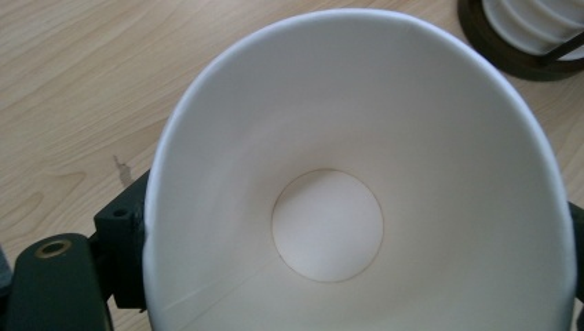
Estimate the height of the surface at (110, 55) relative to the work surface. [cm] 0.0 cm
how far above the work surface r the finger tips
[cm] 6.7 cm
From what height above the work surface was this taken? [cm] 17.8 cm
